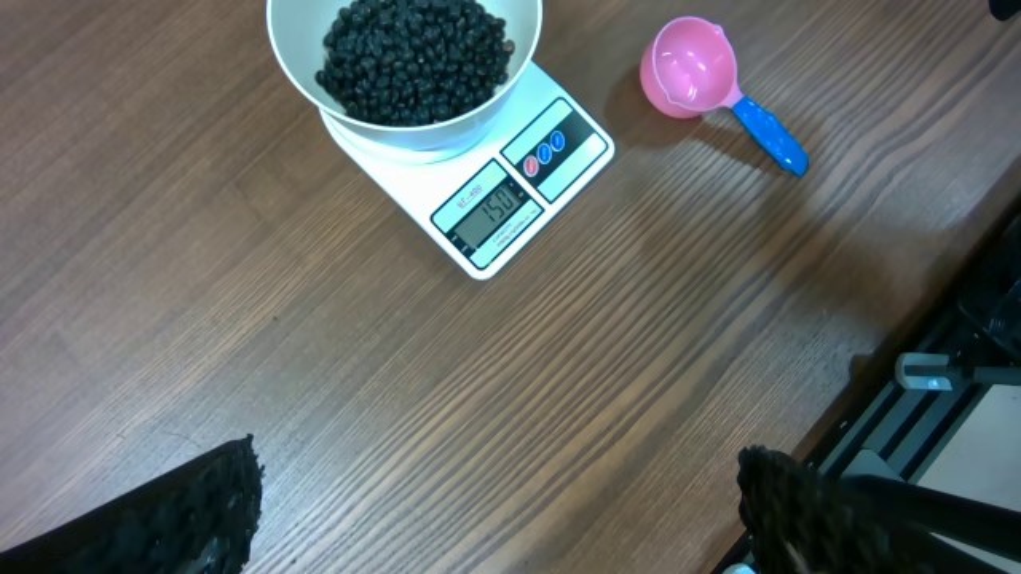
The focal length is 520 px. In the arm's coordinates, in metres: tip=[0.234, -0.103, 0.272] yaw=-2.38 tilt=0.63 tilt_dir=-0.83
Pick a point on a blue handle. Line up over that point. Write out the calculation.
Blue handle: pixel (763, 126)
Going straight down, the gripper lands at: (502, 403)
Offset right in the image ≈ 0.199 m
Offset up in the image ≈ 0.211 m
Image right, in the arm's axes = (cos(yaw), sin(yaw)) = (cos(-2.38), sin(-2.38)) = (-0.724, -0.690)
Image up, in the arm's axes = (-sin(yaw), cos(yaw)) = (0.690, -0.724)
Move = offset right × image right + offset up × image up = 0.199 × (-0.724, -0.690) + 0.211 × (0.690, -0.724) = (0.002, -0.290) m
Target = tip + move = (0.234, -0.103) + (0.002, -0.290) = (0.236, -0.393) m
Distance to move = √(0.002² + (-0.290)²) = 0.290 m
Lined up before moving (within 0.02 m)? 0.290 ≥ 0.02, so no
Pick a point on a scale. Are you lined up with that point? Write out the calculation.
Scale: pixel (484, 190)
Going straight down, the gripper lands at: (502, 403)
Offset right in the image ≈ -0.016 m
Offset up in the image ≈ 0.153 m
Image right, in the arm's axes = (cos(yaw), sin(yaw)) = (cos(-2.38), sin(-2.38)) = (-0.724, -0.690)
Image up, in the arm's axes = (-sin(yaw), cos(yaw)) = (0.690, -0.724)
Move = offset right × image right + offset up × image up = -0.016 × (-0.724, -0.690) + 0.153 × (0.690, -0.724) = (0.117, -0.100) m
Target = tip + move = (0.234, -0.103) + (0.117, -0.100) = (0.351, -0.203) m
Distance to move = √(0.117² + (-0.100)²) = 0.154 m
Lined up (within 0.02 m)? 0.154 ≥ 0.02, so no
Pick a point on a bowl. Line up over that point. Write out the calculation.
Bowl: pixel (299, 50)
Going straight down, the gripper lands at: (502, 403)
Offset right in the image ≈ -0.135 m
Offset up in the image ≈ 0.225 m
Image right, in the arm's axes = (cos(yaw), sin(yaw)) = (cos(-2.38), sin(-2.38)) = (-0.724, -0.690)
Image up, in the arm's axes = (-sin(yaw), cos(yaw)) = (0.690, -0.724)
Move = offset right × image right + offset up × image up = -0.135 × (-0.724, -0.690) + 0.225 × (0.690, -0.724) = (0.253, -0.070) m
Target = tip + move = (0.234, -0.103) + (0.253, -0.070) = (0.487, -0.173) m
Distance to move = √(0.253² + (-0.070)²) = 0.263 m
Lined up before moving (within 0.02 m)? 0.263 ≥ 0.02, so no
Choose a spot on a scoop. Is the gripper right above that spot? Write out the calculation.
Scoop: pixel (689, 62)
Going straight down, the gripper lands at: (502, 403)
Offset right in the image ≈ 0.147 m
Offset up in the image ≈ 0.270 m
Image right, in the arm's axes = (cos(yaw), sin(yaw)) = (cos(-2.38), sin(-2.38)) = (-0.724, -0.690)
Image up, in the arm's axes = (-sin(yaw), cos(yaw)) = (0.690, -0.724)
Move = offset right × image right + offset up × image up = 0.147 × (-0.724, -0.690) + 0.270 × (0.690, -0.724) = (0.080, -0.297) m
Target = tip + move = (0.234, -0.103) + (0.080, -0.297) = (0.314, -0.400) m
Distance to move = √(0.080² + (-0.297)²) = 0.308 m
Lined up (within 0.02 m)? 0.308 ≥ 0.02, so no
